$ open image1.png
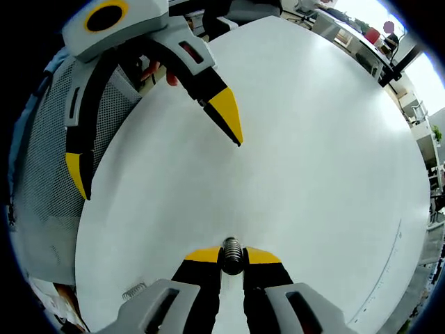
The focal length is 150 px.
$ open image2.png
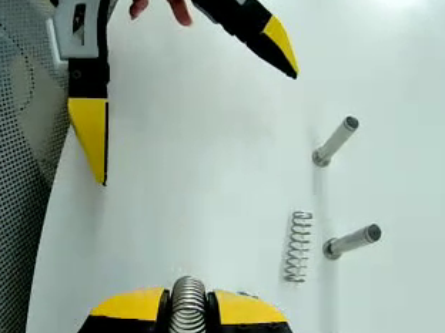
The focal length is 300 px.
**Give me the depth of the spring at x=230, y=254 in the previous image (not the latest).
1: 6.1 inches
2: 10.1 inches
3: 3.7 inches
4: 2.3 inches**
3: 3.7 inches

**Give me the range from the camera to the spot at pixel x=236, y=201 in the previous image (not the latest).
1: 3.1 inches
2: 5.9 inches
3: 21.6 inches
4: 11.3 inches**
2: 5.9 inches

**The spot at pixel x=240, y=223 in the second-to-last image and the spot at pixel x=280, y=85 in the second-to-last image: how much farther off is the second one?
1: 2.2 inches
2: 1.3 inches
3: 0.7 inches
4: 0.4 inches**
2: 1.3 inches

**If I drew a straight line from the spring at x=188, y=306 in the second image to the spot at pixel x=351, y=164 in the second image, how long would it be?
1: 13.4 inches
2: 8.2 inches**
2: 8.2 inches

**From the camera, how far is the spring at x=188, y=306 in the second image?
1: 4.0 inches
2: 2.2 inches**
1: 4.0 inches

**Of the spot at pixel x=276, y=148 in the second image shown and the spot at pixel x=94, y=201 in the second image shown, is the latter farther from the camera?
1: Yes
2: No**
2: No

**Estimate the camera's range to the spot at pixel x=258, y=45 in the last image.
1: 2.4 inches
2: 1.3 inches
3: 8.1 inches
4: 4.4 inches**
3: 8.1 inches

